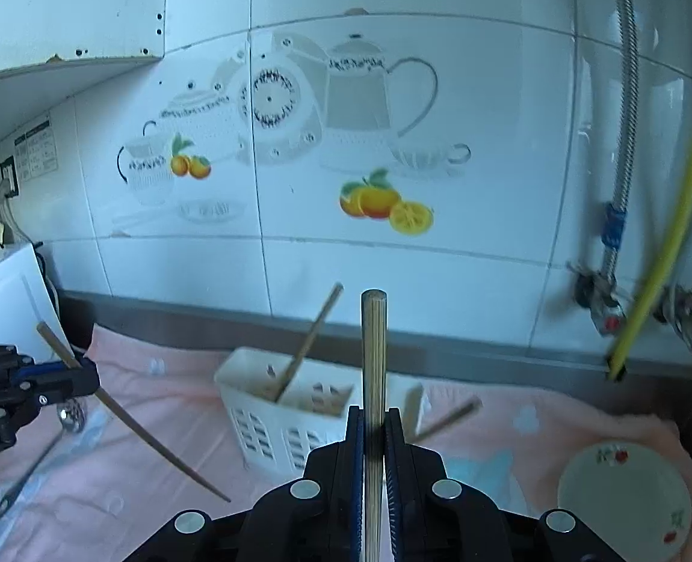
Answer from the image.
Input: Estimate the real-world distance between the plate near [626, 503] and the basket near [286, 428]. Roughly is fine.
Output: 399 mm
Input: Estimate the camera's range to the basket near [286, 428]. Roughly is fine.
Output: 312 mm
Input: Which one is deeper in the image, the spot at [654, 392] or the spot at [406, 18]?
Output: the spot at [654, 392]
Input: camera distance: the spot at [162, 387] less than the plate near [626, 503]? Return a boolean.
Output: false
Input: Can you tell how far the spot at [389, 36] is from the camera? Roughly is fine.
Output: 302 mm
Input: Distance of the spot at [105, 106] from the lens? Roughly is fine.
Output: 405 mm
